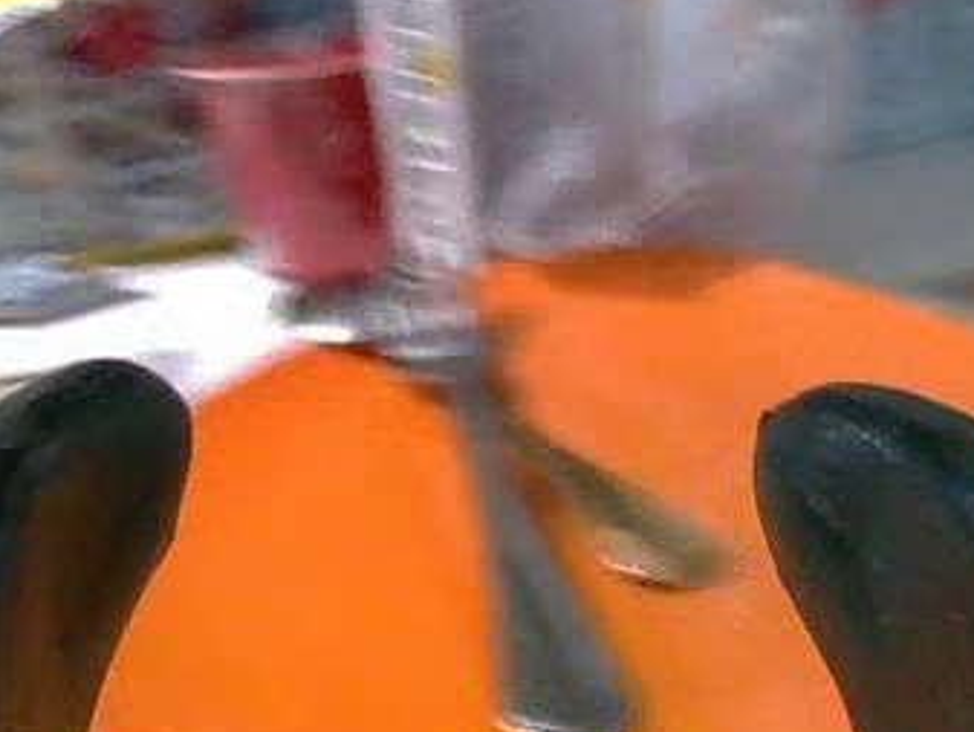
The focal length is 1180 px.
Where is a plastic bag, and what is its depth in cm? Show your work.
Position in the image: (683, 99)
Edge pixels: (529, 34), (846, 22)
Size in pixels = √((846 - 529)² + (34 - 22)²) = 317 px
Real size ≈ 9.4 cm
Distance from the camera = focal length · real size / size in pixels = 1180 · 9.4 / 317 = 35.0 cm
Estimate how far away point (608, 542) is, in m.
0.240
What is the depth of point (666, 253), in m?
0.348
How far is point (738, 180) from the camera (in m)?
0.345
